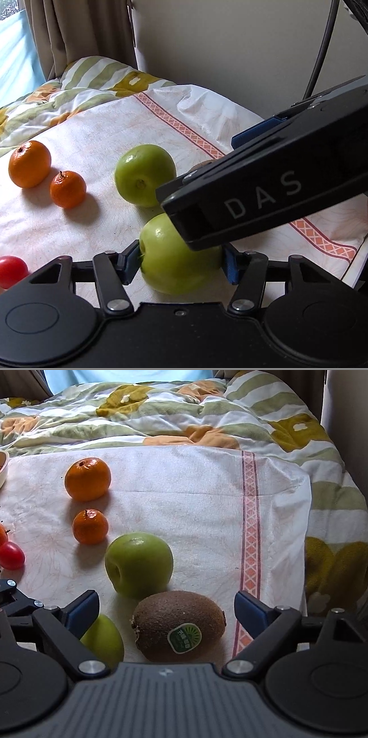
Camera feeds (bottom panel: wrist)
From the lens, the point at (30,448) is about 82 centimeters away.
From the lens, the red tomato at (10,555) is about 22 centimeters away.
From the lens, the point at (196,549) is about 24 centimeters away.
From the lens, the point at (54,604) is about 21 centimeters away.
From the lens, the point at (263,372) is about 83 centimeters away.
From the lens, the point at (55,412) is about 94 centimeters away.
